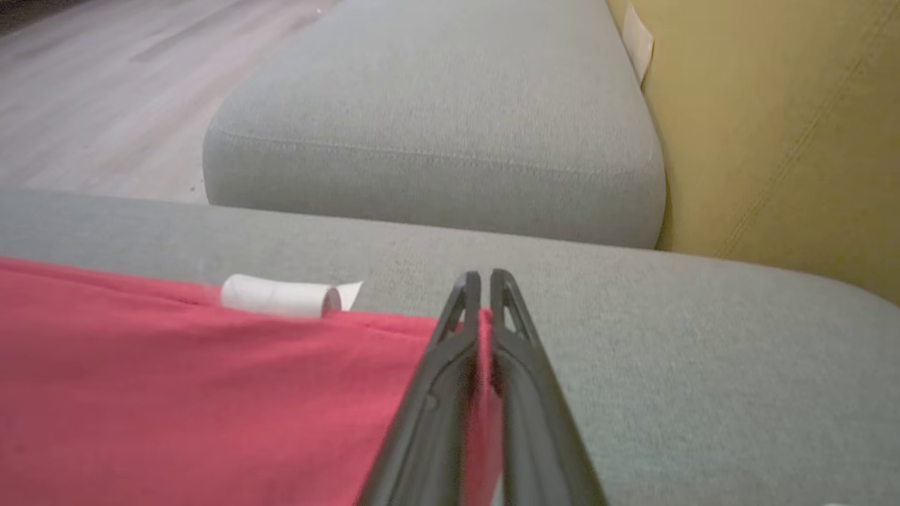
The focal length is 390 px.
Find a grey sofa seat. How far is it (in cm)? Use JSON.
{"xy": [446, 112], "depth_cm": 43.7}
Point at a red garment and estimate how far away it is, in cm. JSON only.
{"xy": [160, 397], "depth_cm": 16.0}
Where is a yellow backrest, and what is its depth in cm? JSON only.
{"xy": [816, 82], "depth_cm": 28.2}
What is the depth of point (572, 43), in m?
0.600
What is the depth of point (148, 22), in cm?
160.4
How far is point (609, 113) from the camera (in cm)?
46.8
